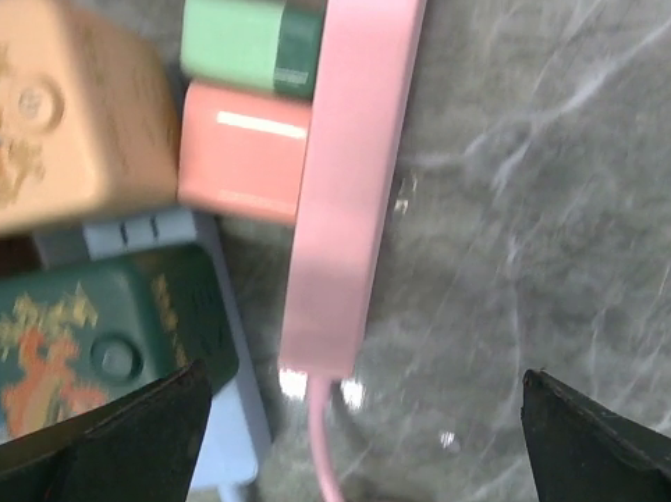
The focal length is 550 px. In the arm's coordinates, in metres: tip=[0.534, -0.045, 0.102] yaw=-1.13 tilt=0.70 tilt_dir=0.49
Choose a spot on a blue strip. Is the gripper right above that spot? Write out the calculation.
Blue strip: pixel (229, 423)
Spot straight below the gripper: (383, 319)
Error right in the picture: about -0.060 m
Error up in the picture: about -0.039 m
Picture right, in the arm's axes = (cos(yaw), sin(yaw)) = (cos(-1.13), sin(-1.13)) = (0.427, -0.904)
Picture up, in the arm's axes = (-sin(yaw), cos(yaw)) = (0.904, 0.427)
Move = error right * picture right + error up * picture up = -0.060 * (0.427, -0.904) + (-0.039) * (0.904, 0.427) = (-0.061, 0.038) m
Goal = tip + move = (0.534, -0.045) + (-0.061, 0.038) = (0.473, -0.007) m
Length of the move = sqrt((-0.061)^2 + 0.038^2) = 0.072 m
Lined up (within 0.02 m)? 0.072 >= 0.02, so no
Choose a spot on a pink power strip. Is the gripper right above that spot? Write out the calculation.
Pink power strip: pixel (361, 173)
Spot straight below the gripper: (383, 319)
Error right in the picture: about -0.005 m
Error up in the picture: about 0.058 m
Picture right, in the arm's axes = (cos(yaw), sin(yaw)) = (cos(-1.13), sin(-1.13)) = (0.427, -0.904)
Picture up, in the arm's axes = (-sin(yaw), cos(yaw)) = (0.904, 0.427)
Move = error right * picture right + error up * picture up = -0.005 * (0.427, -0.904) + 0.058 * (0.904, 0.427) = (0.050, 0.029) m
Goal = tip + move = (0.534, -0.045) + (0.050, 0.029) = (0.584, -0.016) m
Length of the move = sqrt(0.050^2 + 0.029^2) = 0.058 m
Lined up (within 0.02 m)? 0.058 >= 0.02, so no
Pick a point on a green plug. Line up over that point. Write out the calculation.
Green plug: pixel (252, 41)
Spot straight below the gripper: (383, 319)
Error right in the picture: about -0.038 m
Error up in the picture: about 0.098 m
Picture right, in the arm's axes = (cos(yaw), sin(yaw)) = (cos(-1.13), sin(-1.13)) = (0.427, -0.904)
Picture up, in the arm's axes = (-sin(yaw), cos(yaw)) = (0.904, 0.427)
Move = error right * picture right + error up * picture up = -0.038 * (0.427, -0.904) + 0.098 * (0.904, 0.427) = (0.072, 0.076) m
Goal = tip + move = (0.534, -0.045) + (0.072, 0.076) = (0.606, 0.031) m
Length of the move = sqrt(0.072^2 + 0.076^2) = 0.105 m
Lined up before moving (within 0.02 m)? 0.105 >= 0.02, so no
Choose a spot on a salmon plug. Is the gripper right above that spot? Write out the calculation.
Salmon plug: pixel (242, 152)
Spot straight below the gripper: (383, 319)
Error right in the picture: about -0.044 m
Error up in the picture: about 0.065 m
Picture right, in the arm's axes = (cos(yaw), sin(yaw)) = (cos(-1.13), sin(-1.13)) = (0.427, -0.904)
Picture up, in the arm's axes = (-sin(yaw), cos(yaw)) = (0.904, 0.427)
Move = error right * picture right + error up * picture up = -0.044 * (0.427, -0.904) + 0.065 * (0.904, 0.427) = (0.040, 0.068) m
Goal = tip + move = (0.534, -0.045) + (0.040, 0.068) = (0.574, 0.023) m
Length of the move = sqrt(0.040^2 + 0.068^2) = 0.079 m
Lined up (within 0.02 m)? 0.079 >= 0.02, so no
